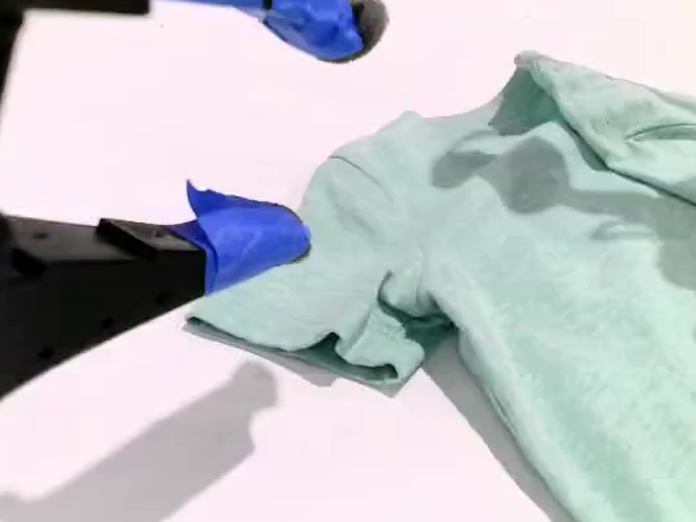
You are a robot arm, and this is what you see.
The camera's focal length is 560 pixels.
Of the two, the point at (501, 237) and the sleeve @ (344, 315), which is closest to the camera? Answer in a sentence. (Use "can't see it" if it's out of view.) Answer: Out of the point at (501, 237) and the sleeve @ (344, 315), closest to the camera is the sleeve @ (344, 315).
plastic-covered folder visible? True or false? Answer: False
